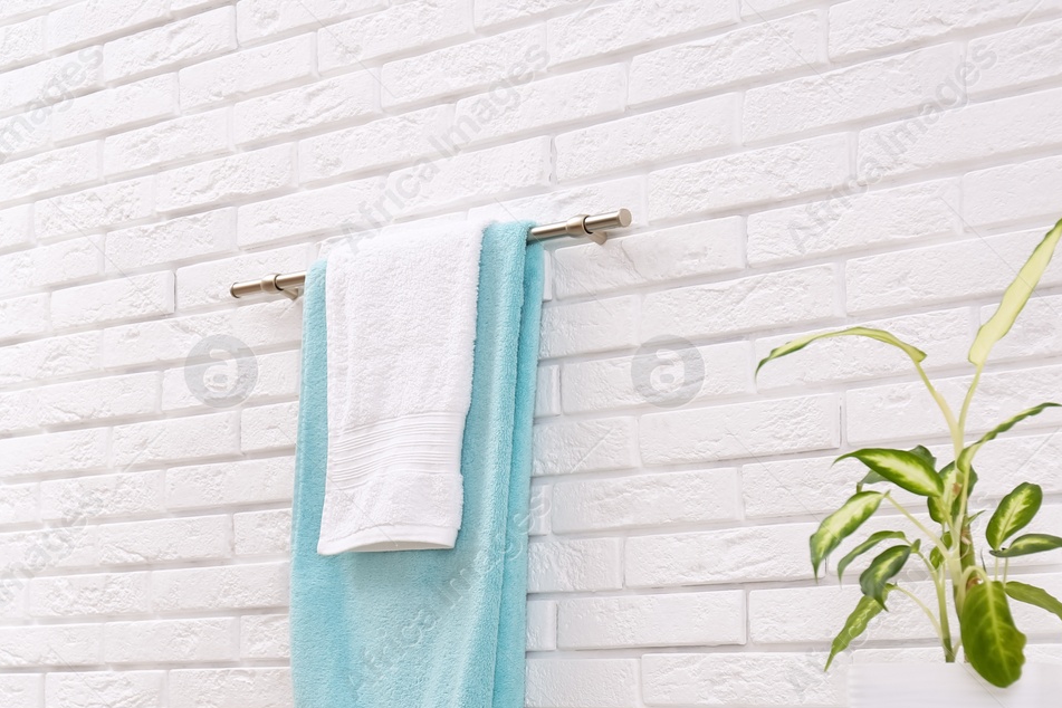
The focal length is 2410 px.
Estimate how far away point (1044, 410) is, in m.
2.078
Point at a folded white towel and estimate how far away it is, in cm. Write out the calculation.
Pixel: (400, 388)
Edges: (382, 548), (414, 235)
Size in the image = sqrt((414 - 382)^2 + (548 - 235)^2) = 315 px
Real size: about 31.1 cm
Depth = focal length * real size / size in the image = 2410 * 31.1 / 315 = 237.9 cm
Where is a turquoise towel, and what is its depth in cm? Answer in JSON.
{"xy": [418, 637], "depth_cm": 237.8}
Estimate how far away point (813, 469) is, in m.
2.219
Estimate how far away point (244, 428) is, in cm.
266.7
